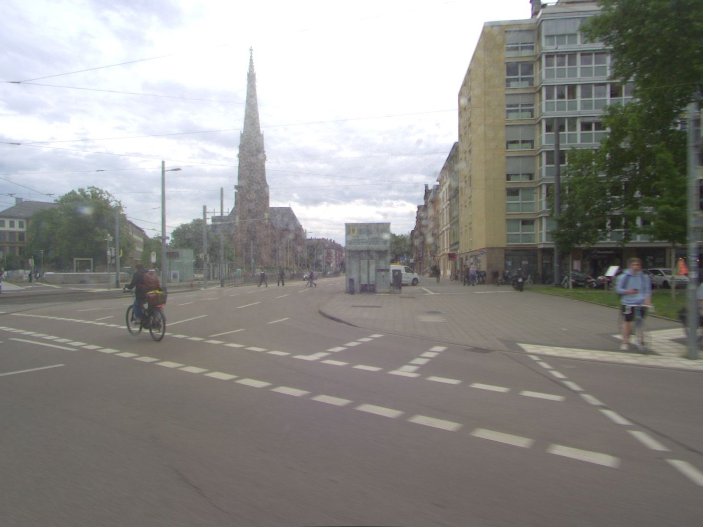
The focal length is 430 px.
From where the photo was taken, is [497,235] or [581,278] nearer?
[581,278]

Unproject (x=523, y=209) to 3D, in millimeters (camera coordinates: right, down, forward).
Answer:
(15541, -4682, 38932)

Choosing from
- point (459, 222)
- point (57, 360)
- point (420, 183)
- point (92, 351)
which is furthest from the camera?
point (459, 222)

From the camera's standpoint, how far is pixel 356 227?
27236mm

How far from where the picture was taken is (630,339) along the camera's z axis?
28.7 feet

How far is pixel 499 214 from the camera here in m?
38.9

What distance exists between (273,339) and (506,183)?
112ft

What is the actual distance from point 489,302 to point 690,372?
11898 millimetres

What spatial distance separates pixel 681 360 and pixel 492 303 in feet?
36.4

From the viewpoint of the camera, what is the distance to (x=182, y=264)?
55.6m

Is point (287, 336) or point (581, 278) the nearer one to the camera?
point (287, 336)

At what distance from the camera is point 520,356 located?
27.4 ft

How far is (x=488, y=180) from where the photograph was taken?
39.1 m

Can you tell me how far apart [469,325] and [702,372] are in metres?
5.89

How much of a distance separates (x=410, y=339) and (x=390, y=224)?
17.3 meters

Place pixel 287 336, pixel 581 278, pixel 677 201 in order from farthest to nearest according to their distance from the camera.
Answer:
pixel 581 278, pixel 677 201, pixel 287 336

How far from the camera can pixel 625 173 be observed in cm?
3100

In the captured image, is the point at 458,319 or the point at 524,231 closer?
the point at 458,319

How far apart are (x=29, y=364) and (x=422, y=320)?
33.1ft

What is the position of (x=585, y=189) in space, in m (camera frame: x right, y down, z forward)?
(14.73, -4.50, 27.25)

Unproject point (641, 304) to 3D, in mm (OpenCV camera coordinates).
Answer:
(5728, 784, 8511)

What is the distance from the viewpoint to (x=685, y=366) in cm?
746

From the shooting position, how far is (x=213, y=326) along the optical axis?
11992mm
